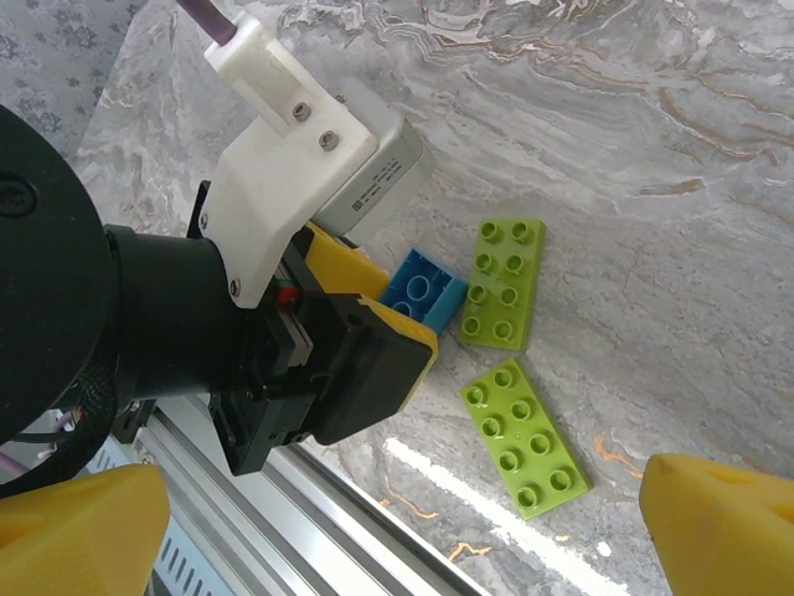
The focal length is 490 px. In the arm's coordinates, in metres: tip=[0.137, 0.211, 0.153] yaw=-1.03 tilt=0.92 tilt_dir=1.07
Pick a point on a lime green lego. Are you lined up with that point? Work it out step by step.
Lime green lego: pixel (541, 474)
Where the gripper would land if it went straight down: (584, 465)
Error right in the image ~ -0.017 m
Error up in the image ~ -0.004 m
Image right, in the arm's axes = (cos(yaw), sin(yaw)) = (cos(-1.03), sin(-1.03)) = (0.515, -0.857)
Image up, in the arm's axes = (-sin(yaw), cos(yaw)) = (0.857, 0.515)
Move = error right * image right + error up * image up = -0.017 * (0.515, -0.857) + (-0.004) * (0.857, 0.515) = (-0.012, 0.013) m
Target = tip + move = (0.137, 0.211) + (-0.012, 0.013) = (0.125, 0.224) m
Distance to move = sqrt((-0.012)**2 + 0.013**2) = 0.018 m
Lined up (within 0.02 m)? 0.018 < 0.02, so yes
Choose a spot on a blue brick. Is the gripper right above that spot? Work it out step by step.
Blue brick: pixel (426, 291)
Where the gripper would land if it went straight down: (584, 465)
Error right in the image ~ -0.066 m
Error up in the image ~ 0.086 m
Image right, in the arm's axes = (cos(yaw), sin(yaw)) = (cos(-1.03), sin(-1.03)) = (0.515, -0.857)
Image up, in the arm's axes = (-sin(yaw), cos(yaw)) = (0.857, 0.515)
Move = error right * image right + error up * image up = -0.066 * (0.515, -0.857) + 0.086 * (0.857, 0.515) = (0.040, 0.101) m
Target = tip + move = (0.137, 0.211) + (0.040, 0.101) = (0.177, 0.312) m
Distance to move = sqrt(0.040**2 + 0.101**2) = 0.109 m
Lined up (within 0.02 m)? 0.109 >= 0.02, so no
